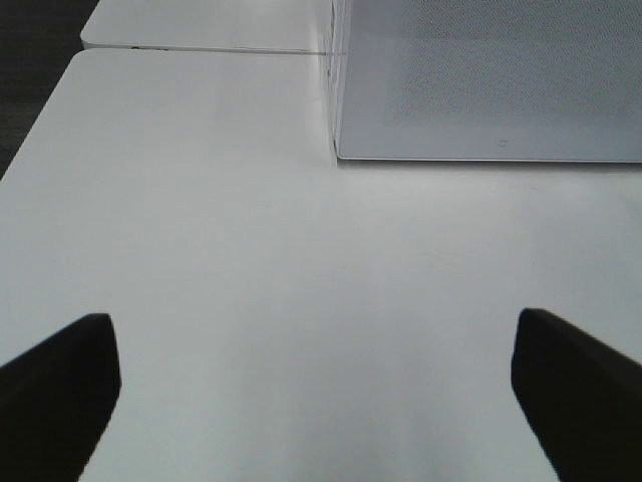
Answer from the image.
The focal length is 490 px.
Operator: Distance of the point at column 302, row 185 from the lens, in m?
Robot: 0.498 m
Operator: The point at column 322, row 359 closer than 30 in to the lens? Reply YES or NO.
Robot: YES
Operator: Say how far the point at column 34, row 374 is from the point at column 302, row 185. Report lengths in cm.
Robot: 41.5 cm
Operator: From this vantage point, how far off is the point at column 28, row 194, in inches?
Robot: 19.2 in
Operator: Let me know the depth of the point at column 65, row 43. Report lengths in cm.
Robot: 182.0 cm
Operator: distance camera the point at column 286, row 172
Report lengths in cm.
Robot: 51.1 cm
